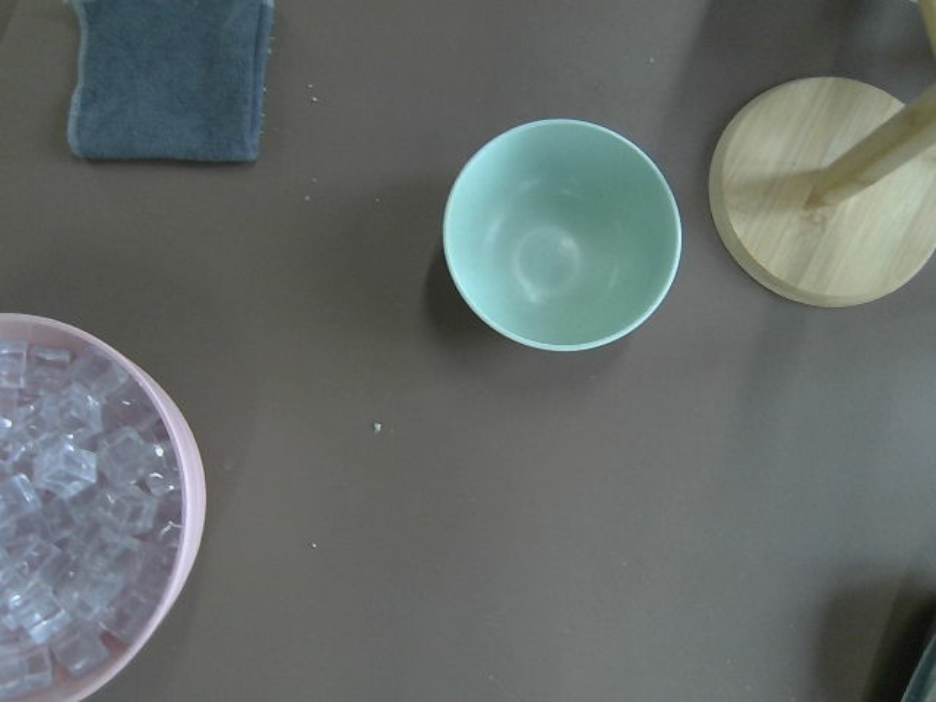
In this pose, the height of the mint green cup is 5 cm.
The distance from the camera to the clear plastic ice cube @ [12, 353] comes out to 37 cm.
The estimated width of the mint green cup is 13 cm.
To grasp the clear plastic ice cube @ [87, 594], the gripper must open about 3 cm.
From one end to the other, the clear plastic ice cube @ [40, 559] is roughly 4 cm.
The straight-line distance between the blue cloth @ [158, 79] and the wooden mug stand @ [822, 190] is 43 cm.
